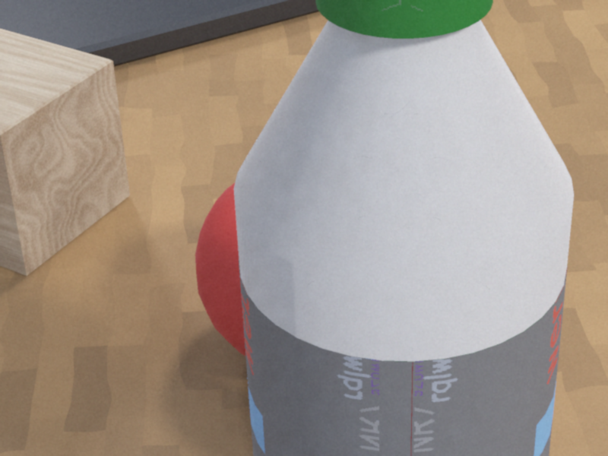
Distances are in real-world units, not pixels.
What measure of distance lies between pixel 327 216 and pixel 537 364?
0.05 meters

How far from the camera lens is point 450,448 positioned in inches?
9.68

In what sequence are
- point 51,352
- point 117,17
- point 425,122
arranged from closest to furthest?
point 425,122, point 51,352, point 117,17

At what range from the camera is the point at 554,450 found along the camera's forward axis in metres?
0.35

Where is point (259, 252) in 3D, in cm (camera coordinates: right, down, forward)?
(-0.8, 0.4, 23.7)

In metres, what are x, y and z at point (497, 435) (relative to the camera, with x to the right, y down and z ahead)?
(0.036, 0.038, 0.249)

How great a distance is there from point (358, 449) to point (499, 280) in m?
0.04

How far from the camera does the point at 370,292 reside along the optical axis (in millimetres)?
226

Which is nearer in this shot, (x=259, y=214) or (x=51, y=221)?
(x=259, y=214)

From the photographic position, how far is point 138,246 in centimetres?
43.5

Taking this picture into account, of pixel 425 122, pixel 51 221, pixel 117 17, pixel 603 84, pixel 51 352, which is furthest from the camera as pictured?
pixel 117 17

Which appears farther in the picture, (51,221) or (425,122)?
(51,221)

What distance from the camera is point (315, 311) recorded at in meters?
0.23

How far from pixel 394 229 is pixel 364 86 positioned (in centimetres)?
2.4

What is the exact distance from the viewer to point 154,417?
1.208ft

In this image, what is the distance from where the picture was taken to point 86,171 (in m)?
0.43

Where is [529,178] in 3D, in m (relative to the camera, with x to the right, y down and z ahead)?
(0.039, -0.008, 0.231)

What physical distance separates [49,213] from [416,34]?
0.23m

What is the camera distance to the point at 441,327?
0.23 metres

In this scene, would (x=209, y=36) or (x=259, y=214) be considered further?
(x=209, y=36)

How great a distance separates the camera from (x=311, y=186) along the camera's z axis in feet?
0.75

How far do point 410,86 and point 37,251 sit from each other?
0.23 m
